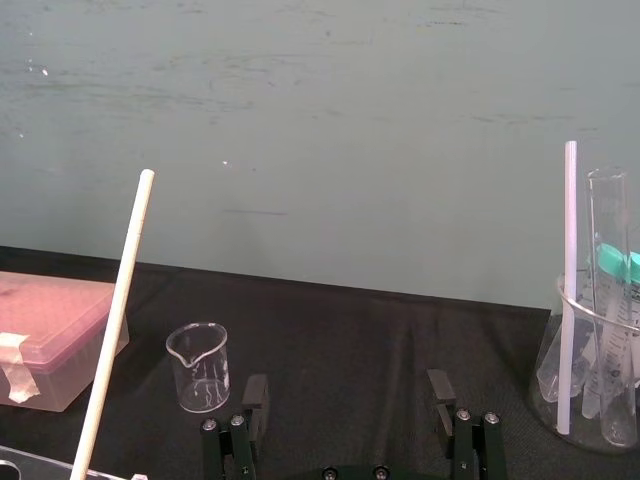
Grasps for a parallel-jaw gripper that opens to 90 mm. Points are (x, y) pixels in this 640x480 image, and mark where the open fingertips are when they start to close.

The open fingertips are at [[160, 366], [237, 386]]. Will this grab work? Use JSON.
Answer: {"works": true}

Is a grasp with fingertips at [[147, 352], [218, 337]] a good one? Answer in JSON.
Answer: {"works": false, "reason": "slips"}

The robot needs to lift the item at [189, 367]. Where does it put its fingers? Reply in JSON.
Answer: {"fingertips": [[154, 382], [245, 363]]}

